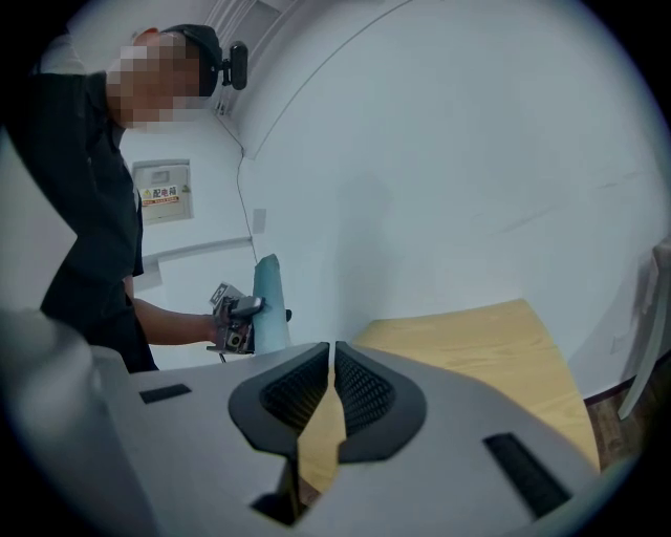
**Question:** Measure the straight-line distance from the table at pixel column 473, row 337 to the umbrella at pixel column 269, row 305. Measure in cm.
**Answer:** Approx. 52.0 centimeters.

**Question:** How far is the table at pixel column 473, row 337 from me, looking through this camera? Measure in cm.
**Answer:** Approx. 33.7 centimeters.

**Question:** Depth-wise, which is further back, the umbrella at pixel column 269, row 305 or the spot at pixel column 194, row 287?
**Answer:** The spot at pixel column 194, row 287.

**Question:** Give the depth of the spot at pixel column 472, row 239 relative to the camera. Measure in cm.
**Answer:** Approx. 41.3 centimeters.

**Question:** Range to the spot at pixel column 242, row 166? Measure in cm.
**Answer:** Approx. 108.7 centimeters.

